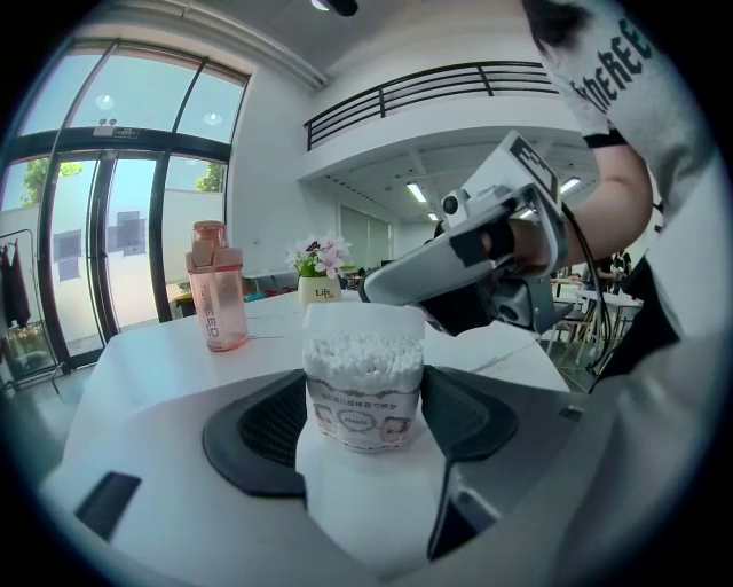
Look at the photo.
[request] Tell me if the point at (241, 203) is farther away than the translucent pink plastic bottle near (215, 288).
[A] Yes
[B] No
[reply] A
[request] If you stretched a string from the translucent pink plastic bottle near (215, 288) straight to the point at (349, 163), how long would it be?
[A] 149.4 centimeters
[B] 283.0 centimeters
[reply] B
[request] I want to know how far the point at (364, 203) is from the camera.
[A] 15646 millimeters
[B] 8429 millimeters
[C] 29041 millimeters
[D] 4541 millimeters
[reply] D
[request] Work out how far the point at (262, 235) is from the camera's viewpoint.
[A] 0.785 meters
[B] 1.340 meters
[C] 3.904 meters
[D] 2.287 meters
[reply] D
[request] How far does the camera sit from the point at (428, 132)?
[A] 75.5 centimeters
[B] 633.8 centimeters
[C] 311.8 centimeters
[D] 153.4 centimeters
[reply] D
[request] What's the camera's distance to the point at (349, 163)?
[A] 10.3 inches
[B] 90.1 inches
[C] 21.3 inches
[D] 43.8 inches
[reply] B
